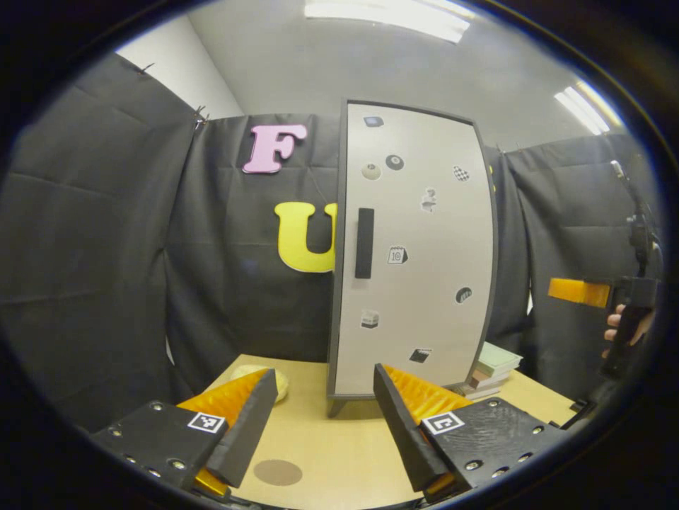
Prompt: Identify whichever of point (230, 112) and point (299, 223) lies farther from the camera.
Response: point (230, 112)

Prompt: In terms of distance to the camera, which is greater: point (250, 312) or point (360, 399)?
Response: point (250, 312)

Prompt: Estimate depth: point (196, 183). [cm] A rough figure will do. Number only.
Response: 83

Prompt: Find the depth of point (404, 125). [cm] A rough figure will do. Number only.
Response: 47

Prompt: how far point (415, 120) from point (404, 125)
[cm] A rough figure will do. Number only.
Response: 5

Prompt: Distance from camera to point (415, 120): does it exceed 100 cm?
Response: No

